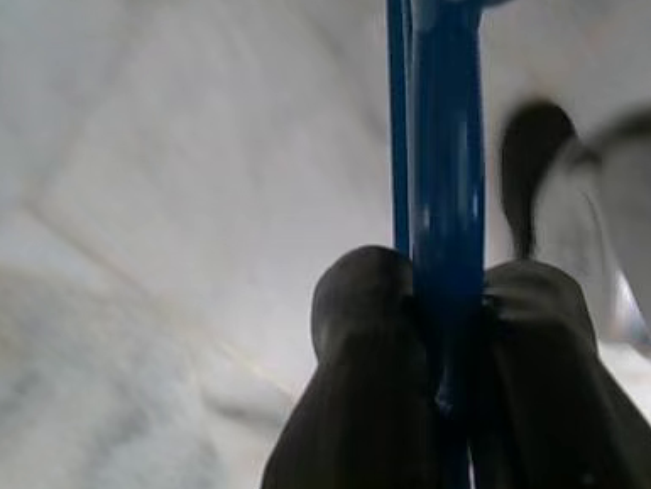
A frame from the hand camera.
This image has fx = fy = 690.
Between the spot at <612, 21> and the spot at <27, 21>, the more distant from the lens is the spot at <27, 21>.
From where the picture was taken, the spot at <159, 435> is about 69.8 cm away.
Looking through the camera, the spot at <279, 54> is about 59.2 cm away.
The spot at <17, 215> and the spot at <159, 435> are 25.0 cm apart.
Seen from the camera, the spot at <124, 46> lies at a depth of 61.4 cm.
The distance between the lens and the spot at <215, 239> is 64.4 cm.
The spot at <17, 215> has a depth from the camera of 67.0 cm.
